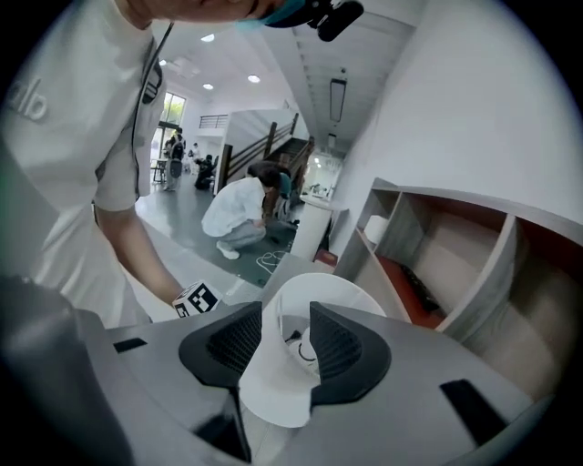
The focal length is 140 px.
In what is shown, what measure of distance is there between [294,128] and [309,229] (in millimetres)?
5587

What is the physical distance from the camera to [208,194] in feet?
9.585

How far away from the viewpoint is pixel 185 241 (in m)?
1.348

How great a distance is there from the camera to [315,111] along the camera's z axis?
249.3cm

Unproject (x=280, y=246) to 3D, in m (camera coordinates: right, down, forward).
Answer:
(-0.135, 0.167, 1.787)

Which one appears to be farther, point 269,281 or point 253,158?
point 253,158

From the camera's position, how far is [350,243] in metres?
0.707

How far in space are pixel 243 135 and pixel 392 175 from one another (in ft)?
11.789

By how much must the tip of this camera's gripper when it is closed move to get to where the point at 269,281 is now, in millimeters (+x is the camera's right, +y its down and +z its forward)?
(-97, 184, 542)

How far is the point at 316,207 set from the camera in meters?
1.266

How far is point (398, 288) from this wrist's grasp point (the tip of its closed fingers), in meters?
0.290

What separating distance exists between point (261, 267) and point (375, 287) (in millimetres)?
1074

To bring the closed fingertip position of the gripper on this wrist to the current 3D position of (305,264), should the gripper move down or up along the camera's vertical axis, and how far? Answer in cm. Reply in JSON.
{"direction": "down", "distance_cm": 14.3}

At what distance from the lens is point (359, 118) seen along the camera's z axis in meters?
2.206

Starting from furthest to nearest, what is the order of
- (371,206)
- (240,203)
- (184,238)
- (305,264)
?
(184,238) > (240,203) > (305,264) > (371,206)

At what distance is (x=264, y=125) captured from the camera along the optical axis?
3535mm

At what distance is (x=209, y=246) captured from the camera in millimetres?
1411

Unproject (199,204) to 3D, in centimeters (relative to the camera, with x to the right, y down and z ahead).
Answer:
(-173.0, -55.9, 232.8)

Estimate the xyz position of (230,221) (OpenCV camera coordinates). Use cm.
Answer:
(-53.7, -10.6, 116.2)

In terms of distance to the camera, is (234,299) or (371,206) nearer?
(371,206)

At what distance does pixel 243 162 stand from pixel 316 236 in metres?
3.052

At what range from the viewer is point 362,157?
1.647 meters

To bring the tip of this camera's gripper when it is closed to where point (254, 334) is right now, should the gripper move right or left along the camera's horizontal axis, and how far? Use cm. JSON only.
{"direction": "left", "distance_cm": 2.0}

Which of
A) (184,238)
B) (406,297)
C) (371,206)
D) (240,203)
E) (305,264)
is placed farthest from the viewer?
(184,238)

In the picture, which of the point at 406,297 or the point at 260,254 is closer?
the point at 406,297

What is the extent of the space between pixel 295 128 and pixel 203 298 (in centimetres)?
649.7

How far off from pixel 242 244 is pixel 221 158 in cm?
234.6
